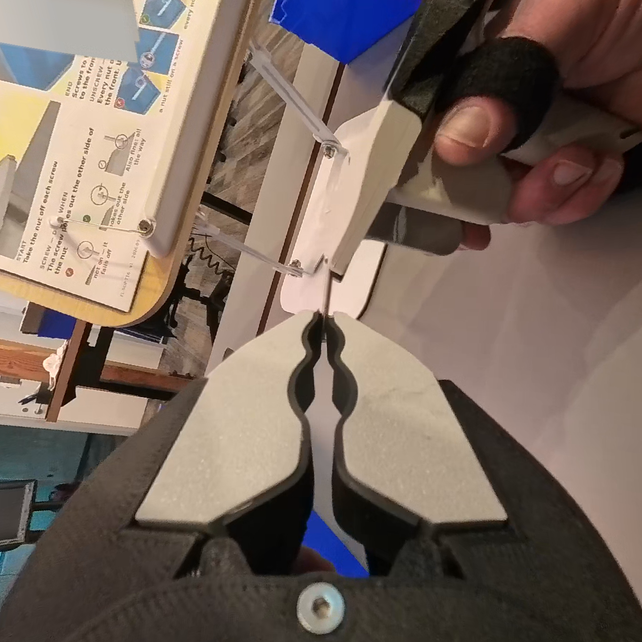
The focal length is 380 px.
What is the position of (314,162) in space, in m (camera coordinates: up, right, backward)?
(0.202, -0.008, -0.503)

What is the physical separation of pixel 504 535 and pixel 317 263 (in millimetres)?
363

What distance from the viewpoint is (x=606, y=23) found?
128 mm

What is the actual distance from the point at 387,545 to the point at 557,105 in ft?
0.552

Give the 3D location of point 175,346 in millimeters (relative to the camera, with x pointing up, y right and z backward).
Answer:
(-259, -1391, -3630)

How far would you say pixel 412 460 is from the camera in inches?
2.83

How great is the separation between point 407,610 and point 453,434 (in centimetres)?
3.8

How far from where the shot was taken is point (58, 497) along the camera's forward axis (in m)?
4.598

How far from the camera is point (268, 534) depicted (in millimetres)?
67

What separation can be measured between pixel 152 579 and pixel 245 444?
2.7 cm

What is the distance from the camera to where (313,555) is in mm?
162

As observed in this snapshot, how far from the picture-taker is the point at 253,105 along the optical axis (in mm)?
3645

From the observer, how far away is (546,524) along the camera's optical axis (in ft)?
0.198

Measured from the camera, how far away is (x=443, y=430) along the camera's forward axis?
0.078 m

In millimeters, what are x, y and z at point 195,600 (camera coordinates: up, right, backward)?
(-37, -16, -47)

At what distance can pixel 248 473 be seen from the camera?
69 mm
